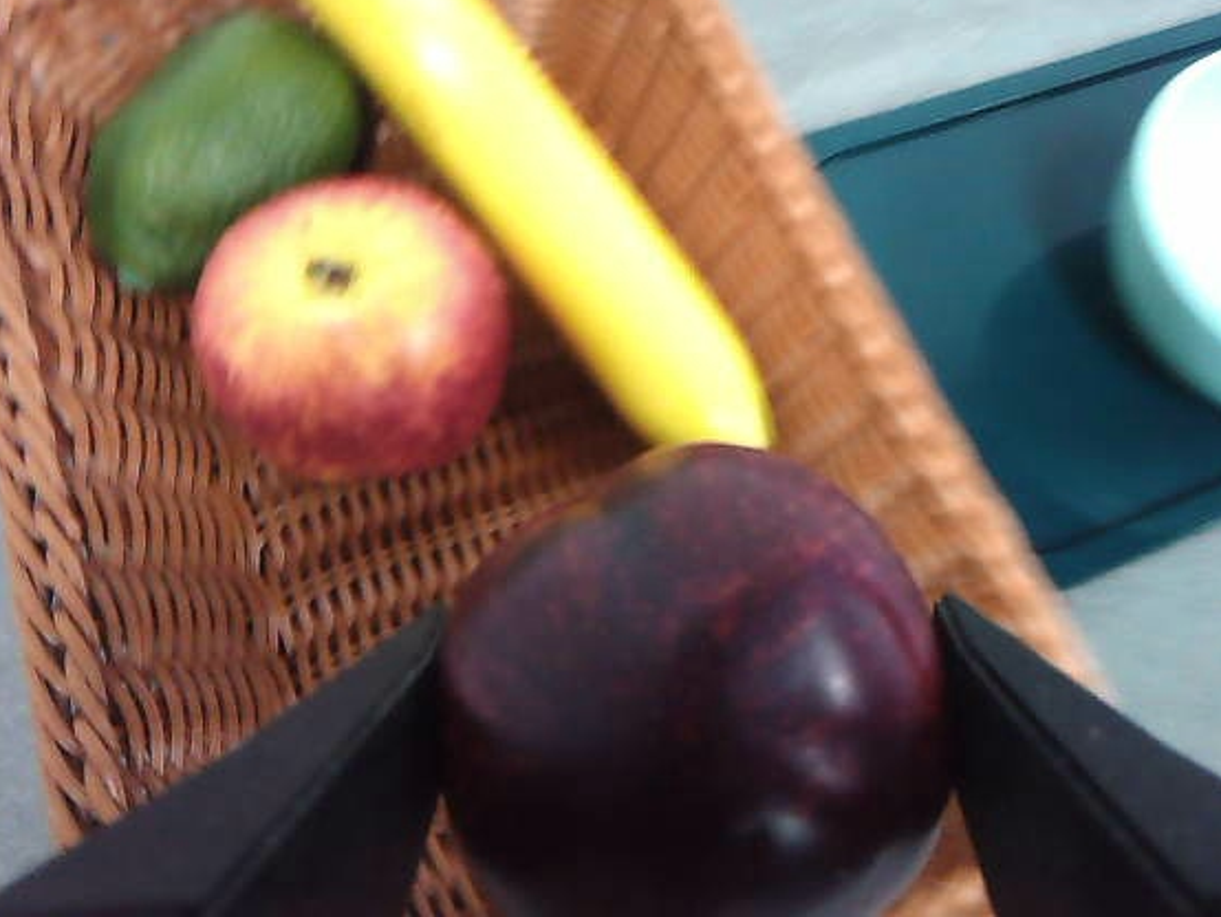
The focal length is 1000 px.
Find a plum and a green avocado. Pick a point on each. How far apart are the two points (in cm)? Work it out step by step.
Plum: pixel (697, 684), depth ≈ 9.2 cm
Green avocado: pixel (219, 137), depth ≈ 24.5 cm
Difference across the image ≈ 14.6 cm
Depth difference = 24.5 − 9.2 = 15.3 cm
Total distance = √(difference across the image² + depth difference²) = √(14.6² + 15.3²) = 21.1 cm
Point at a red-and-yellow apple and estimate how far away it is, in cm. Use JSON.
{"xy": [355, 325], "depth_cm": 21.4}
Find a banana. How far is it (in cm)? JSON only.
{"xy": [519, 188], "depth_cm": 25.8}
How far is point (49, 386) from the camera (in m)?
0.221
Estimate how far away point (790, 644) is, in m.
0.093
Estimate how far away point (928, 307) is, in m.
0.317
